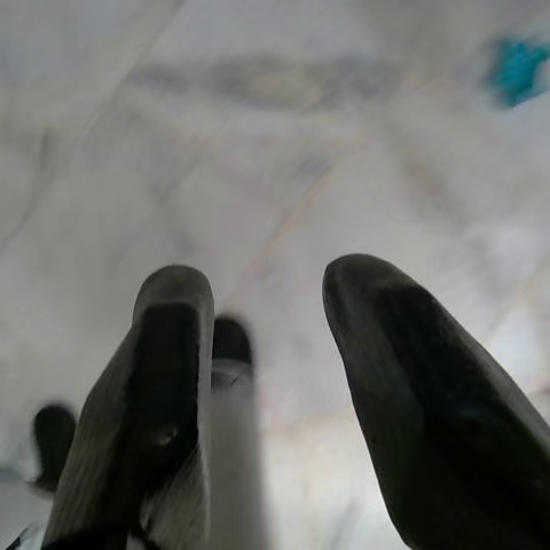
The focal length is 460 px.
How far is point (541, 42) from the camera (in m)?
0.616
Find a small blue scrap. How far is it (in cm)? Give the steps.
Pixel: (516, 80)
Edge pixels: (512, 106), (529, 39)
Apparent span = √((529 - 512)² + (106 - 39)²) = 69 px
Real span ≈ 9.2 cm
Depth = focal length × real span / apparent span = 460 × 9.2 / 69 = 61.3 cm
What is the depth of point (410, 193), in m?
0.627
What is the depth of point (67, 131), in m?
0.678
